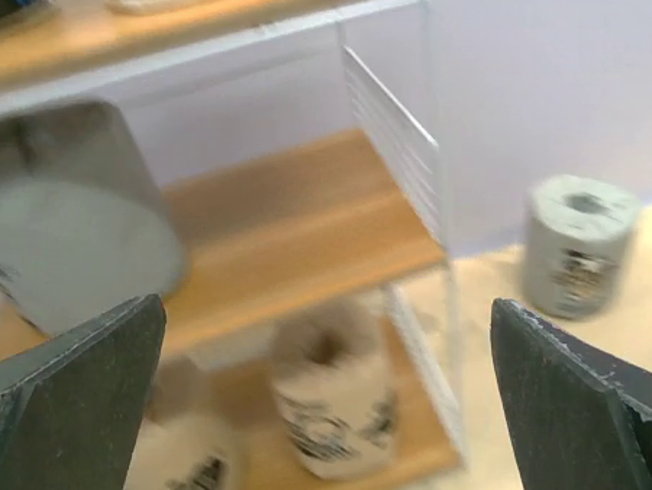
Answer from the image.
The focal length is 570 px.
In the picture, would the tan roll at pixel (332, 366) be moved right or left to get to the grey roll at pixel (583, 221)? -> right
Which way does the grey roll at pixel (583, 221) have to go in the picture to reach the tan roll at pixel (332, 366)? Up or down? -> down
